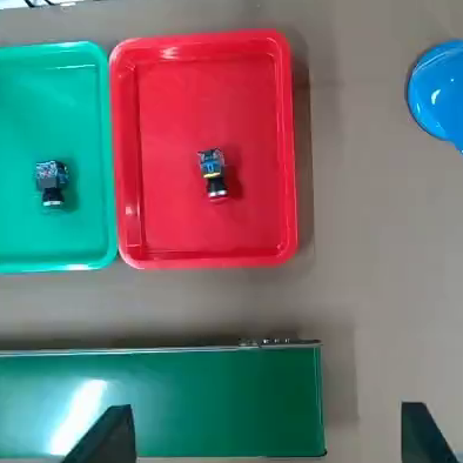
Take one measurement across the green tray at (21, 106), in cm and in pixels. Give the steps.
Physical size ≈ 32.7 cm
Edge pixels: (22, 47), (33, 270)
Size in the image = √((33 − 22)² + (270 − 47)²) = 223 px
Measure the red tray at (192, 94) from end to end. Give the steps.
Physical size ≈ 32.7 cm
Edge pixels: (199, 35), (208, 266)
Size in the image = √((208 − 199)² + (266 − 35)²) = 231 px
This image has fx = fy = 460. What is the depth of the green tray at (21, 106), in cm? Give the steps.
Depth = focal length × physical size ÷ size in the image = 460 × 32.7 ÷ 223 = 67.5 cm
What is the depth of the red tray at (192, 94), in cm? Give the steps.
Depth = focal length × physical size ÷ size in the image = 460 × 32.7 ÷ 231 = 65.1 cm
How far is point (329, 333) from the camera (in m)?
0.67
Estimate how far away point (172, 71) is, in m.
0.67
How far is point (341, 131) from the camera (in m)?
0.66
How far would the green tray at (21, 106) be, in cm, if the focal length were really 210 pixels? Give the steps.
Depth = focal length × physical size ÷ size in the image = 210 × 32.7 ÷ 223 = 30.8 cm
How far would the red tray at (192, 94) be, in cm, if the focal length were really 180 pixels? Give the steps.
Depth = focal length × physical size ÷ size in the image = 180 × 32.7 ÷ 231 = 25.5 cm
